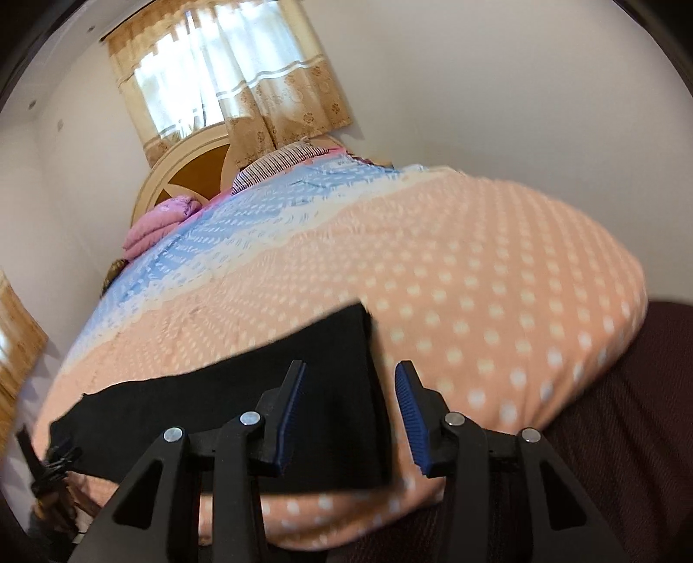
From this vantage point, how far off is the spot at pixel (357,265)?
Its depth is about 26.1 centimetres.
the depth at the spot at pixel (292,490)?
About 12.9 centimetres.
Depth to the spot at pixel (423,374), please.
I'd estimate 15.1 centimetres.
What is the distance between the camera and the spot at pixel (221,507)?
4.1 centimetres, roughly.
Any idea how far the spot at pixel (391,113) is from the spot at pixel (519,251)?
About 200.0 centimetres apart.
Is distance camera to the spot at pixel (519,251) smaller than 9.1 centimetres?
No.
